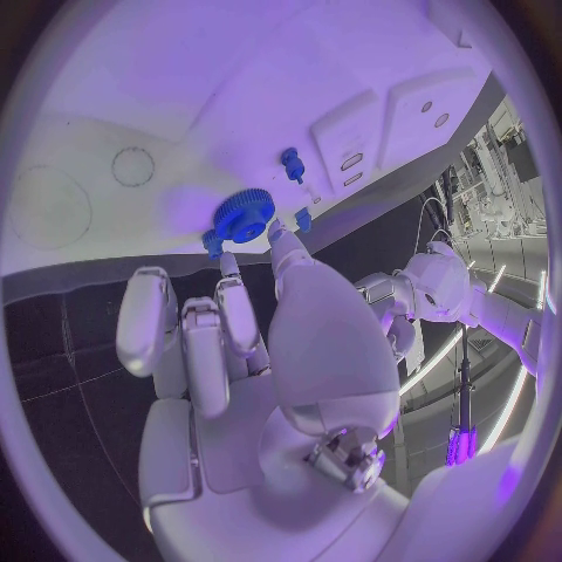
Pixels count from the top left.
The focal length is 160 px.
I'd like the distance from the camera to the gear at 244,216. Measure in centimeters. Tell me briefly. The range from the camera to the gear at 244,216 is 12.8 cm.
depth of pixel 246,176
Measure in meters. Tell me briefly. Seen from the camera, pixel 246,176 lies at a depth of 0.107 m.
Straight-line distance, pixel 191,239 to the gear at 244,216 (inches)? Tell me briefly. Measured point to point, pixel 191,239 and the gear at 244,216 are 2.6 in apart.
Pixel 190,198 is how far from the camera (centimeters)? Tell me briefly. Pixel 190,198 has a depth from the camera of 9.8 cm.
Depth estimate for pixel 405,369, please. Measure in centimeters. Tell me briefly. Measured from the camera, pixel 405,369 is 86.1 cm away.
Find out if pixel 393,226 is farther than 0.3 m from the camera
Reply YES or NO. YES.
